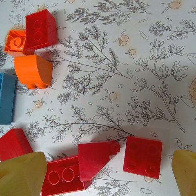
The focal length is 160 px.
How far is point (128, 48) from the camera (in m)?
0.183
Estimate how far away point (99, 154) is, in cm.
13.8
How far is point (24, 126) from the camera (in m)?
0.201
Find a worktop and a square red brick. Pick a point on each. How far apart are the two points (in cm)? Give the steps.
Worktop: at (172, 61), depth: about 16.7 cm
Square red brick: at (143, 156), depth: about 13.9 cm
Offset across the image: about 9.7 cm
Depth offset = 16.7 - 13.9 = 2.8 cm
Distance = sqrt(offset across the image^2 + depth offset^2) = sqrt(9.7^2 + 2.8^2) = 10.1 cm
